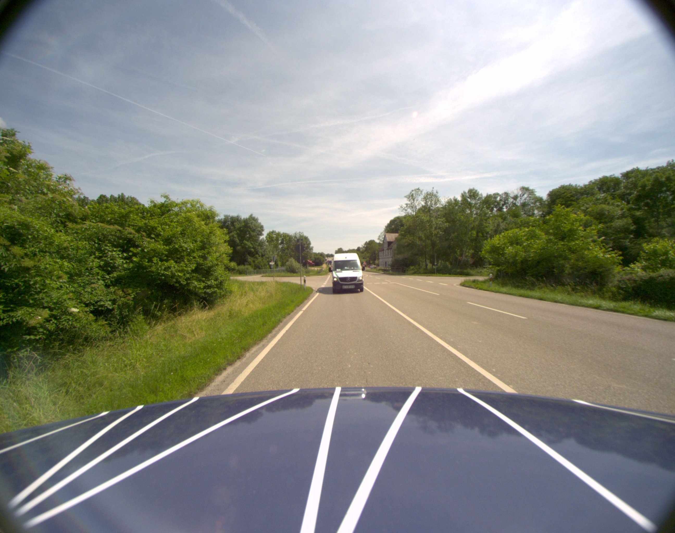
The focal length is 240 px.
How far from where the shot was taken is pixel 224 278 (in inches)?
447

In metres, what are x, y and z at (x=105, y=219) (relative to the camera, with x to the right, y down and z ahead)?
(-6.94, -1.48, 7.03)

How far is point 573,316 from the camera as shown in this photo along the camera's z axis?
7584 millimetres

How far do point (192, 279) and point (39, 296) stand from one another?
4.70m

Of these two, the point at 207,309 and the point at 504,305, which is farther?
the point at 207,309

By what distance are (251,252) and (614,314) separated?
5581cm

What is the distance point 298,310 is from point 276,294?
4777mm

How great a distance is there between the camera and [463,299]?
37.2 ft

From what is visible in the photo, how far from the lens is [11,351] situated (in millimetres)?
3923

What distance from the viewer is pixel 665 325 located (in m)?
6.59

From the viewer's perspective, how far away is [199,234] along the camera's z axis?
35.8ft

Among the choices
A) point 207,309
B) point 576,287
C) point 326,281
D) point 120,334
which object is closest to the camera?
point 120,334

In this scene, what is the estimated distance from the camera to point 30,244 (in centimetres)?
370

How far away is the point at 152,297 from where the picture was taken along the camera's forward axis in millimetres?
7593

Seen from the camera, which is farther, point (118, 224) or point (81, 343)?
point (118, 224)

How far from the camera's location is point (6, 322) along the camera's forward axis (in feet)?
11.3

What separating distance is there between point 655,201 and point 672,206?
8.91 ft

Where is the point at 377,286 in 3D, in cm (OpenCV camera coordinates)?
(327, 142, 1984)

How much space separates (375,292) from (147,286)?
444 inches

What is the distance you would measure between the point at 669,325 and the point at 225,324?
42.4 ft

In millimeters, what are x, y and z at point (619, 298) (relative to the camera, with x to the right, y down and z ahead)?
(12296, 1299, 10387)

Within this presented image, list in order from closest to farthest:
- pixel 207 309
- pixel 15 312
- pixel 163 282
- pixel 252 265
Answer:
pixel 15 312 → pixel 163 282 → pixel 207 309 → pixel 252 265

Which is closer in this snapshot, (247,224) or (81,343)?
(81,343)
